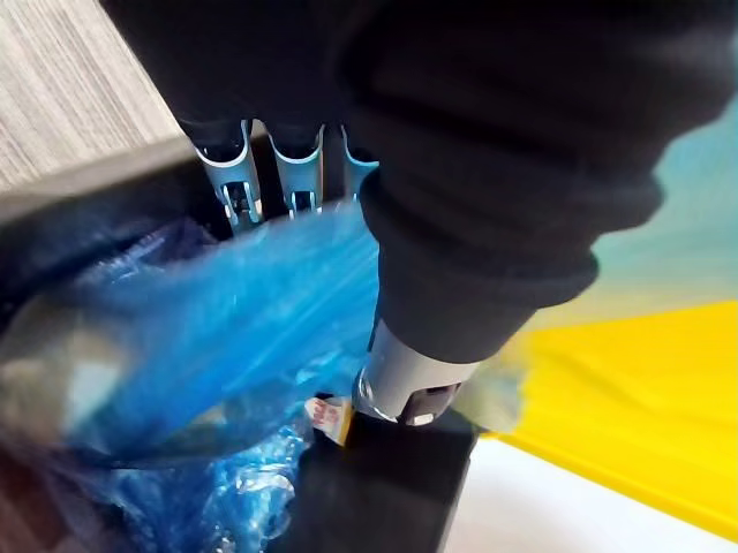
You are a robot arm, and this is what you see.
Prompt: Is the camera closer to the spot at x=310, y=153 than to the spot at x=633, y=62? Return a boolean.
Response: false

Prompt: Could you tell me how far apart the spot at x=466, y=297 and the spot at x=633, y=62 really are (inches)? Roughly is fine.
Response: 2in

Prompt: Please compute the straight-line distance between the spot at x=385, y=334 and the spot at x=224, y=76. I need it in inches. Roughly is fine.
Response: 3in

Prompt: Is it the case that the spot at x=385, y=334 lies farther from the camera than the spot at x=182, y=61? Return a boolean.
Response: true

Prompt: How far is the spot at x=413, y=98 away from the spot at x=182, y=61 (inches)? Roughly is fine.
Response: 2in

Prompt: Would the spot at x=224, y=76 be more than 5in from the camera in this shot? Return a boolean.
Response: false

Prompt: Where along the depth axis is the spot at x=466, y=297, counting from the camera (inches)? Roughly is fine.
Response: 3in

